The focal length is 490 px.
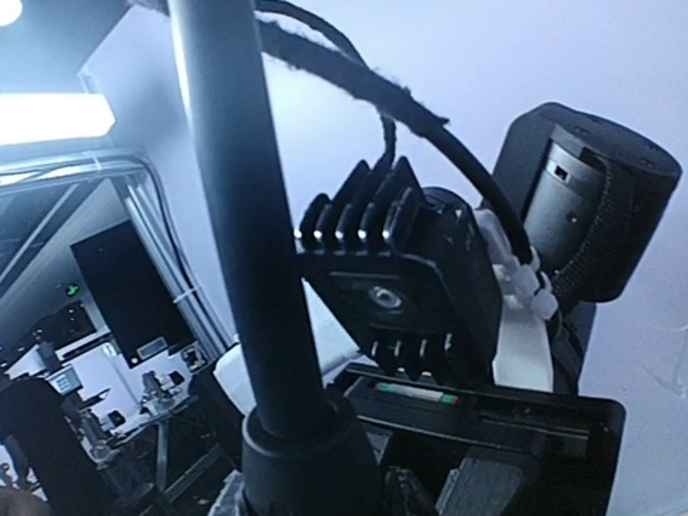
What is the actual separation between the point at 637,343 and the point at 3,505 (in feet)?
3.69

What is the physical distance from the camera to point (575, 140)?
154mm

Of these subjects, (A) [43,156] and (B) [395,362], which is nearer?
(B) [395,362]

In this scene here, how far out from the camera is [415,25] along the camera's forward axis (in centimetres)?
48.3

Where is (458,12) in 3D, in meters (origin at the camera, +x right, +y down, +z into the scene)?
(0.125, -0.260, 0.463)

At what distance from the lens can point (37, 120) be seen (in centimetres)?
44.9

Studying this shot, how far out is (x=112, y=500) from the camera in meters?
2.28

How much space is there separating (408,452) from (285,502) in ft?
0.23

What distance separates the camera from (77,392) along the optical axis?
3070mm

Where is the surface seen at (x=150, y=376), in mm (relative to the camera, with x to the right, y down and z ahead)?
(-1520, 958, 3574)

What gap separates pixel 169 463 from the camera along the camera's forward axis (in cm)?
316.8

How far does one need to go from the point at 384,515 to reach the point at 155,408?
12.372 feet

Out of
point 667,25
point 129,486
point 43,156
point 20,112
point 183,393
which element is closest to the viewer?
point 667,25

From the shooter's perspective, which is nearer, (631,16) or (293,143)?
(631,16)

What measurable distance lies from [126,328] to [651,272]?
0.73 m

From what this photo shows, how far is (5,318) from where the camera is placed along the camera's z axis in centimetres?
291.9

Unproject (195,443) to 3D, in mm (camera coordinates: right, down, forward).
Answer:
(-1137, 1458, 3471)

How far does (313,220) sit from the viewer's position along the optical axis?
99mm

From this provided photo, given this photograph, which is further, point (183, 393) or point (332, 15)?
point (183, 393)

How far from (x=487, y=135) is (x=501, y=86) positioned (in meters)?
0.05

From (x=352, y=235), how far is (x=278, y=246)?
0.03 metres

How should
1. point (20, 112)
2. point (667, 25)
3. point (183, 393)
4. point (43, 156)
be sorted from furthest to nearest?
point (183, 393)
point (43, 156)
point (20, 112)
point (667, 25)

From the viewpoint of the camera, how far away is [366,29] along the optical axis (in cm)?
50.5
